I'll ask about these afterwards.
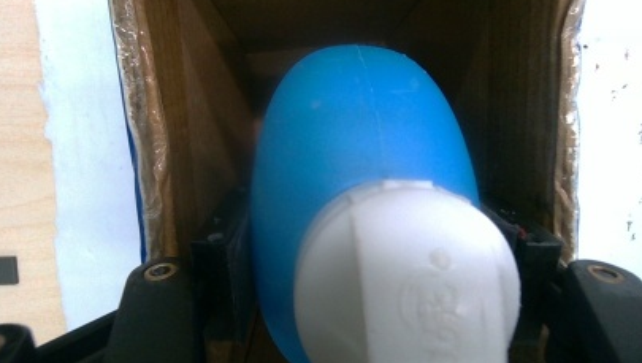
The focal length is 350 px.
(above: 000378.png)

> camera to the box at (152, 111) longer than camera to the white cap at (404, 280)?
Yes
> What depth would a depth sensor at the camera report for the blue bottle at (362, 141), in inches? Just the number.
2.6
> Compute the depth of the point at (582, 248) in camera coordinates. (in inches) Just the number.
10.0
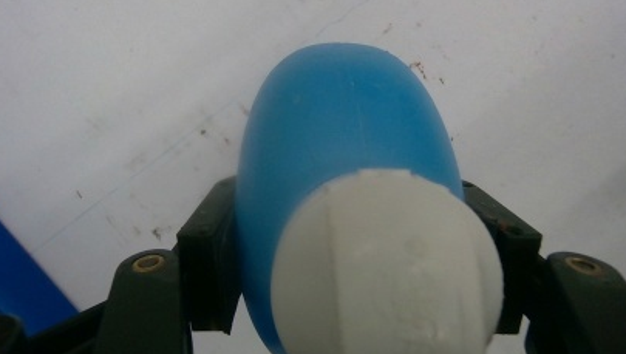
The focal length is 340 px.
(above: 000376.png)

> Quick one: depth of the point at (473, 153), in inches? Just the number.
9.4
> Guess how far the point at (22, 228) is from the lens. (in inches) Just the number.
8.8
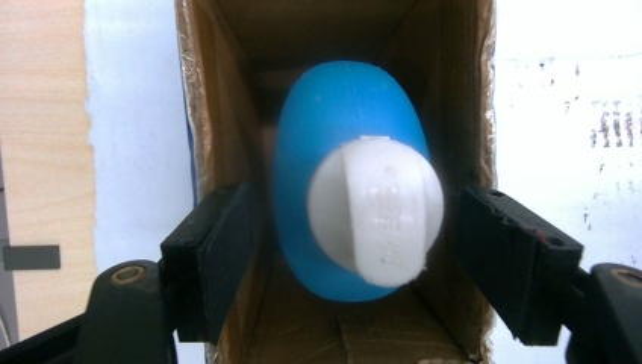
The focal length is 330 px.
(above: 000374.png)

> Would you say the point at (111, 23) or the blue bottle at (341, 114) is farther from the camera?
point at (111, 23)
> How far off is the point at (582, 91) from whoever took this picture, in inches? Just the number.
11.0
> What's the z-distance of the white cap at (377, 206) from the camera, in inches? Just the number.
2.8
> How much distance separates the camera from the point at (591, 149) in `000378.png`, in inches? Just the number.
9.8
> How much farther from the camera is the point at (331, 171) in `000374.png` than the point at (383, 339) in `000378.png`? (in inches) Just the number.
1.1
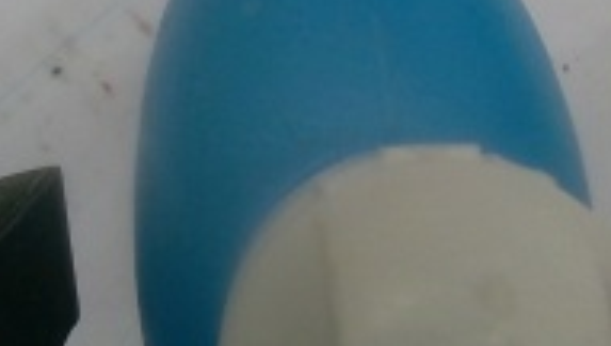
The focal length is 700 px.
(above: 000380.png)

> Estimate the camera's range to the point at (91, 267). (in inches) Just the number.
9.1
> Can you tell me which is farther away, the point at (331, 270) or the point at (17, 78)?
point at (17, 78)
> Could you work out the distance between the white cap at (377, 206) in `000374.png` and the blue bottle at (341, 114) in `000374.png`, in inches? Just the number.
1.4
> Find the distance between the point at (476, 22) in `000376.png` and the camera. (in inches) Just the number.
9.2
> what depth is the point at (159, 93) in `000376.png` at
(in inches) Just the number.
8.8
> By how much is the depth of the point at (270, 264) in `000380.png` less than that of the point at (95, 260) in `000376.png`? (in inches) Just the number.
6.9
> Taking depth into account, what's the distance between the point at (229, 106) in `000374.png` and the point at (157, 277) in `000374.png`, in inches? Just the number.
3.9
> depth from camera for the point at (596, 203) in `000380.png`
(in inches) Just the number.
9.7
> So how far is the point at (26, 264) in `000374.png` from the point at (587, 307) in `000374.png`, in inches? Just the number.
14.9
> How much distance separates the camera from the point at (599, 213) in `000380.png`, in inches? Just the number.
9.7
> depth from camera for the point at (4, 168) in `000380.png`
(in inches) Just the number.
9.0
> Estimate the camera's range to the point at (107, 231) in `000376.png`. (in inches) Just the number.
8.9
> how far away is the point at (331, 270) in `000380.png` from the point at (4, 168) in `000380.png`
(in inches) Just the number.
8.1
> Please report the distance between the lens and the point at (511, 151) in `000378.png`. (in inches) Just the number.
3.7
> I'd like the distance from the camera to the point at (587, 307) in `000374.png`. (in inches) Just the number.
2.4
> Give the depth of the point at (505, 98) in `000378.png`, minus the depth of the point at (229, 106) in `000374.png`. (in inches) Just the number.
-1.9
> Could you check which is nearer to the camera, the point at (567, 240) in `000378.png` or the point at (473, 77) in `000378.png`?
point at (567, 240) in `000378.png`
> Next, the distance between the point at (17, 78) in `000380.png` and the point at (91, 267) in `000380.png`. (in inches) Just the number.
2.6
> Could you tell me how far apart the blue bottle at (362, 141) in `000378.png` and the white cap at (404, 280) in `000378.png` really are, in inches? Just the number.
1.1
